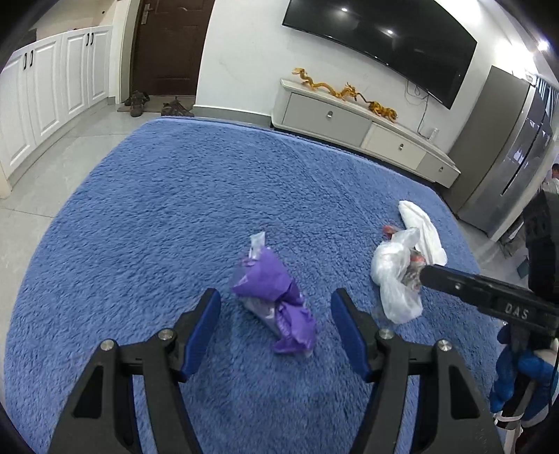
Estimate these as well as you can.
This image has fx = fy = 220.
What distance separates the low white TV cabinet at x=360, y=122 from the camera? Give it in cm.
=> 122.8 centimetres
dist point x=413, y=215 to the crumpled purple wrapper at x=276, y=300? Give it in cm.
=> 22.9 centimetres
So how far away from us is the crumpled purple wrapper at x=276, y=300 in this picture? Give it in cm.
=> 12.4 centimetres
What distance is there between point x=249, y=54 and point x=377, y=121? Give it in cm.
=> 100.7 centimetres
